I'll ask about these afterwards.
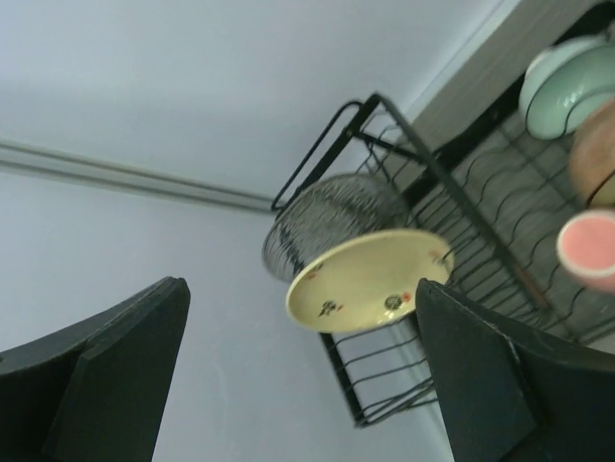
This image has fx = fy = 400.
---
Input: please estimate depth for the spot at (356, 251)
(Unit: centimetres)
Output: The depth is 32.1 cm.
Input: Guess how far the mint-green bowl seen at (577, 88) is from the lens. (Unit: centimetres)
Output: It's about 44.5 cm away.
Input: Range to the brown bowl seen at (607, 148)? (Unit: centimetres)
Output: 33.5 cm or so.
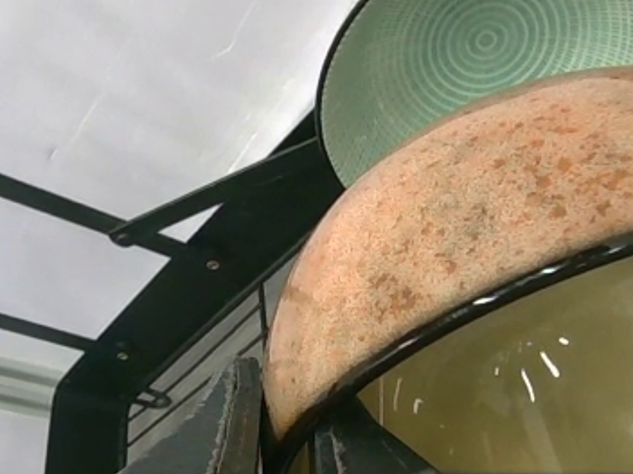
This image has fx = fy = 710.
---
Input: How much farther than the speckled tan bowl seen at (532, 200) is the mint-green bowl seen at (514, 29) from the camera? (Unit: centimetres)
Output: It's 11.4 cm deeper.
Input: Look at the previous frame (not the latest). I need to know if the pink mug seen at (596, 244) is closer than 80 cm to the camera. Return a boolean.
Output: true
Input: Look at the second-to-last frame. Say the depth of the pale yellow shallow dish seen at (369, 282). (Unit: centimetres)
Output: 36.7 cm or so.
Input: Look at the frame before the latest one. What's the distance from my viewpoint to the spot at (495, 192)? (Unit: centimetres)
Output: It's 53.7 cm away.
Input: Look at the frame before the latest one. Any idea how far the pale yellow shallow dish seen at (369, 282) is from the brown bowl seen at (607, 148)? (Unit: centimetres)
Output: Around 23.5 cm.
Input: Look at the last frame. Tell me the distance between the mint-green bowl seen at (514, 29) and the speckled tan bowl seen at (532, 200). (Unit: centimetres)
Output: About 12.9 cm, straight-line.
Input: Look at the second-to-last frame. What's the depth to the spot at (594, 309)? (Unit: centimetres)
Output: The spot at (594, 309) sits about 43.8 cm away.
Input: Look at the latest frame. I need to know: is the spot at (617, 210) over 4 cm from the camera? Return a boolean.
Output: true
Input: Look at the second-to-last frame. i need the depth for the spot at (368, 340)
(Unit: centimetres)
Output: About 65.6 cm from the camera.
